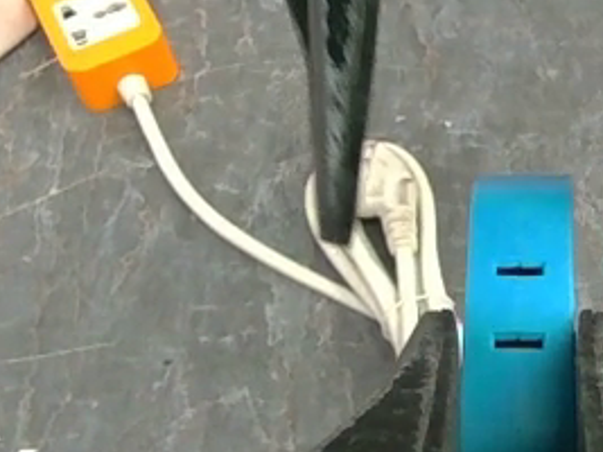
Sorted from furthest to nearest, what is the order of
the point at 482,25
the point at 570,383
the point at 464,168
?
the point at 482,25 → the point at 464,168 → the point at 570,383

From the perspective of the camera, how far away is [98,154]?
0.503 m

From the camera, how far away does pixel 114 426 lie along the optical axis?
0.427 meters

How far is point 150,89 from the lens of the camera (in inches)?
20.05

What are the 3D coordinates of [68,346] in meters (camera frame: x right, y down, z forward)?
(-0.095, 0.051, 0.450)

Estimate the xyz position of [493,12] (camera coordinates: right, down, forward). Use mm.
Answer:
(103, -115, 516)

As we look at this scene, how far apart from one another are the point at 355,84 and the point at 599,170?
0.353 metres

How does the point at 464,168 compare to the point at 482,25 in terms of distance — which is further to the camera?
the point at 482,25

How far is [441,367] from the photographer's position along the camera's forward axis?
11.8 cm

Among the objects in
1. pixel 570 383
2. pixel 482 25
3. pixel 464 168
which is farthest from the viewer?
pixel 482 25

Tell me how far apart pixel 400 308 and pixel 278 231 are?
8.4 centimetres

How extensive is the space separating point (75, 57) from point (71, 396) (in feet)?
0.531

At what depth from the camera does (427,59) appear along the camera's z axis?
506 millimetres

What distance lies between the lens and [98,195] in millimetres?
490

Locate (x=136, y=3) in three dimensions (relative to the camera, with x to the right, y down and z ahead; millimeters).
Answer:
(-77, -109, 509)

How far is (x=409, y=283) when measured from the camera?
409mm

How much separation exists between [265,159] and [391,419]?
38.9 cm

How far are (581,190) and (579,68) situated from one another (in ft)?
0.251

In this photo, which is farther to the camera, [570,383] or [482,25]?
[482,25]

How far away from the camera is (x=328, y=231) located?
142 mm

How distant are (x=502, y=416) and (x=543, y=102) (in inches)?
14.71

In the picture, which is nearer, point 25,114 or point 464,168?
point 464,168

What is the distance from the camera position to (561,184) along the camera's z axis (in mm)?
151
